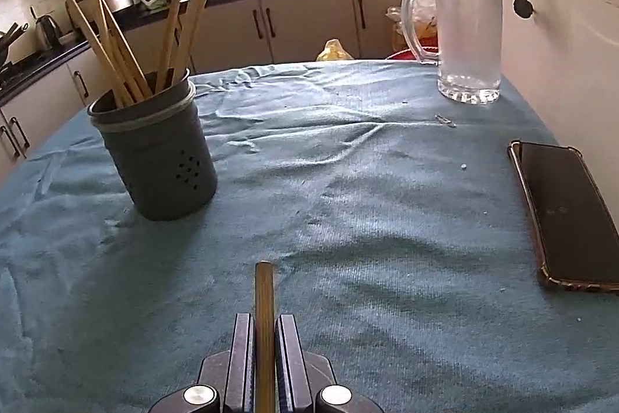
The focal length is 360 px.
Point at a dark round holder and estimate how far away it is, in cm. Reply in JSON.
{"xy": [156, 144], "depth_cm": 24.0}
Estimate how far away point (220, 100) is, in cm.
45.3
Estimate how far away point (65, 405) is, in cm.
17.6
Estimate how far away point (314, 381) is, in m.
0.09
